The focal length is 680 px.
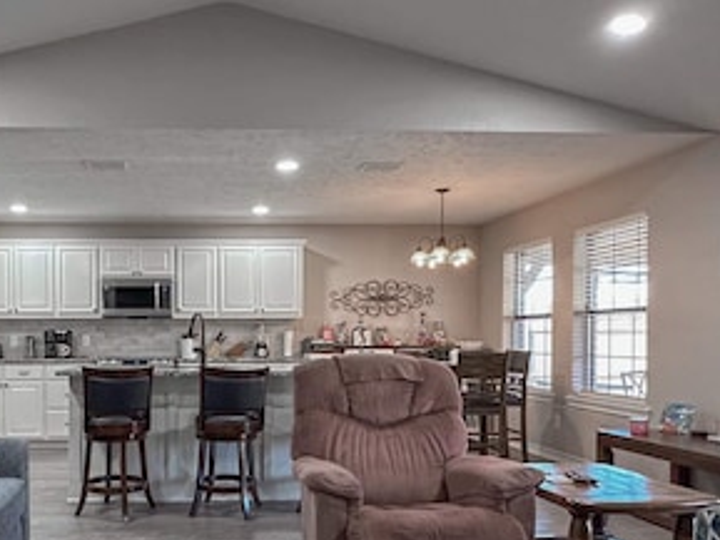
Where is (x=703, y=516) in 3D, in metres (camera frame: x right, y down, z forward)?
(1.05, 0.80, 2.37)

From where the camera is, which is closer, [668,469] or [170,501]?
[170,501]

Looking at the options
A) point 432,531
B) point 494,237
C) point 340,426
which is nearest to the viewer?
point 432,531

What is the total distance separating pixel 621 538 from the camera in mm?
4187

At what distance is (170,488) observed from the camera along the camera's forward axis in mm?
4360

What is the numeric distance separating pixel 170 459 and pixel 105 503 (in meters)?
0.53

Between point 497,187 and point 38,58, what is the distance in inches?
158

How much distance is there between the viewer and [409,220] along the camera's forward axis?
8.12 m

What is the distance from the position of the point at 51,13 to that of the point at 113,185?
2059 mm

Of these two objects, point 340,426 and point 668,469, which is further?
point 668,469

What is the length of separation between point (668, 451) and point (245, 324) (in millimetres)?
4698

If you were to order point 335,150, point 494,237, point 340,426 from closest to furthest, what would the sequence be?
point 340,426 < point 335,150 < point 494,237

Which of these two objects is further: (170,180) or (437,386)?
(170,180)

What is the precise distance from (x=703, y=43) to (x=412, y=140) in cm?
157

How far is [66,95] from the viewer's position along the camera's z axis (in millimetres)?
4018

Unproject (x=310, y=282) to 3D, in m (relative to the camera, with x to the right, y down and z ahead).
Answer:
(-0.65, 0.18, 8.11)

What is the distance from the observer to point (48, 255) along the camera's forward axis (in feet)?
23.3

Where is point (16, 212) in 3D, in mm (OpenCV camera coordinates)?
(-3617, -619, 6633)

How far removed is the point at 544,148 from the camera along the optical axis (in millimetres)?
5219

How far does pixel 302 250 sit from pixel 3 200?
10.9ft

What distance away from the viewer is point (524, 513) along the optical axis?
9.36ft

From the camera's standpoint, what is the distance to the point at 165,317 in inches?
296

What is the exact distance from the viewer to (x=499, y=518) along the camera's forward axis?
8.98ft
